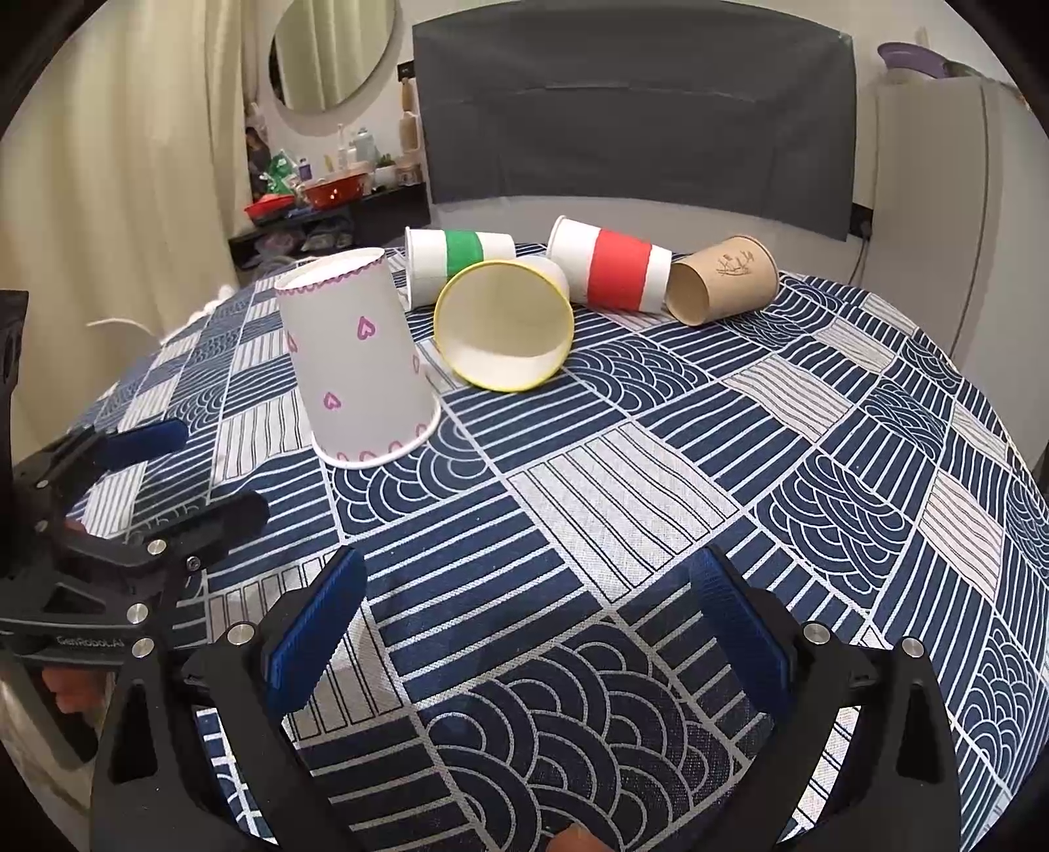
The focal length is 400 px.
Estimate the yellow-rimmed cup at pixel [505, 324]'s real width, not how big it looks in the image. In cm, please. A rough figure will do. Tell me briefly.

Around 8 cm, I'd say.

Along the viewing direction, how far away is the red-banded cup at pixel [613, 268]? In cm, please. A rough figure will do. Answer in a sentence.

The camera is 27 cm from the red-banded cup at pixel [613, 268].

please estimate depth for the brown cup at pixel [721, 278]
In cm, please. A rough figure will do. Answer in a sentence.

I'd say 25 cm.

